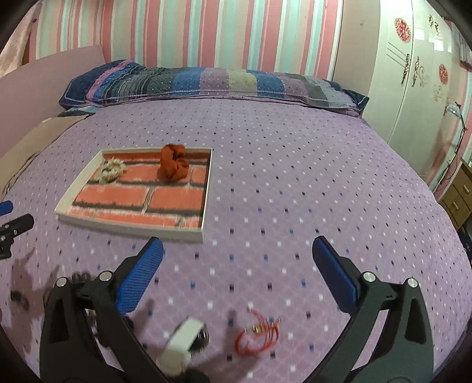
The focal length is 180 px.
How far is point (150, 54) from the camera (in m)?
1.20
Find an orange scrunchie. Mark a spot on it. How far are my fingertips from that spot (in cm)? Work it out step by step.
Where the fingertips would meet: pixel (237, 237), depth ≈ 12.9 cm
Orange scrunchie: pixel (174, 165), depth ≈ 36.1 cm
Forward = object depth - fingertip depth = 36.1 - 12.9 = 23.2 cm
Right of the fingertips ≈ -12.7 cm
Down from the fingertips ≈ -8.2 cm
Straight-line distance = √(forward² + right² + down²) = √(23.2² + (-12.7)² + (-8.2)²) = 27.7 cm
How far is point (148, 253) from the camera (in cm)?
9.2
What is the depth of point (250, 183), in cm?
39.7
